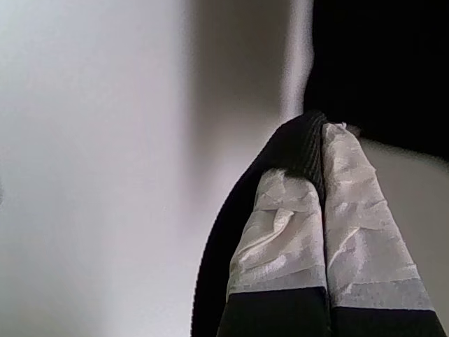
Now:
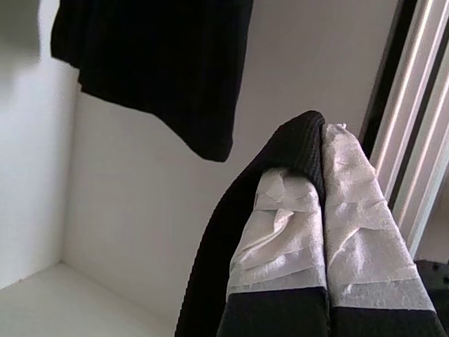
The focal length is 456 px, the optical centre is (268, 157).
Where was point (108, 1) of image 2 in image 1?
[382, 52]
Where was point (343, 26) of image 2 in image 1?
out of view
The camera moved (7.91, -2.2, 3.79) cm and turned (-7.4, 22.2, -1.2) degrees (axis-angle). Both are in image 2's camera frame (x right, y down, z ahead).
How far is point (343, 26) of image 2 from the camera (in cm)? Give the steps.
Same point in image 1: out of view, so can't triangulate
Estimated depth: about 53.4 cm
